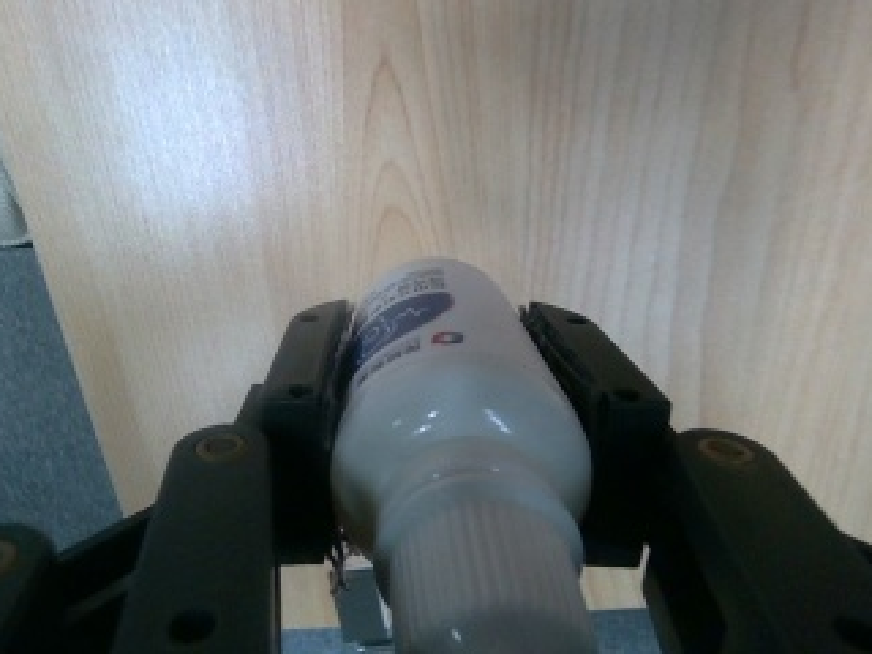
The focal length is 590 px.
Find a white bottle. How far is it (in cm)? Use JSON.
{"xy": [461, 464], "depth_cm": 6.4}
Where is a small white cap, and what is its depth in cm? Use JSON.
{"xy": [480, 568], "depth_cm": 5.4}
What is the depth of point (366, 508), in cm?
7.0
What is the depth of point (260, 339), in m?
0.221
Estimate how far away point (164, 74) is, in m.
0.184
